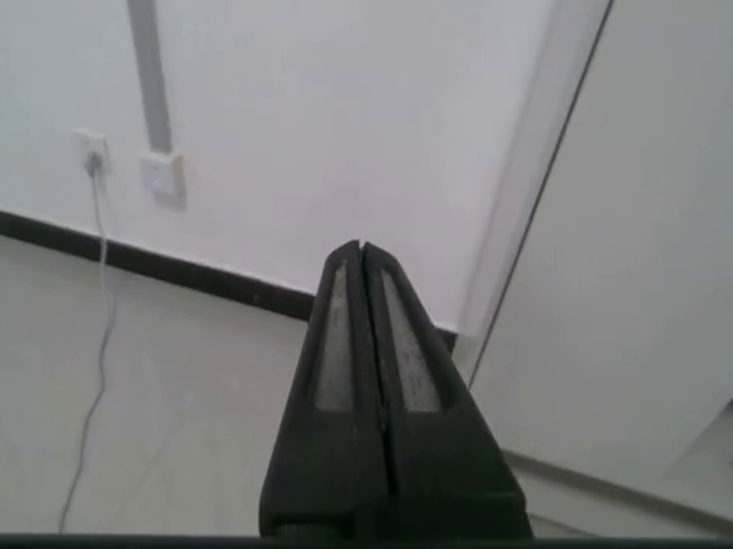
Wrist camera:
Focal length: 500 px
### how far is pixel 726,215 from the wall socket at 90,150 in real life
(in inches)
31.2

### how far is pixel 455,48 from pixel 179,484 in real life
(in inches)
24.7

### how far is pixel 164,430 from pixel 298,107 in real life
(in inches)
18.8

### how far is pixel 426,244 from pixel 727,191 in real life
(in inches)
15.0

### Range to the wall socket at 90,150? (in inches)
29.2

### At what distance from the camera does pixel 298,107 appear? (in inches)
25.1

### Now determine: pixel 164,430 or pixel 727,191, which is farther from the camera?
pixel 164,430

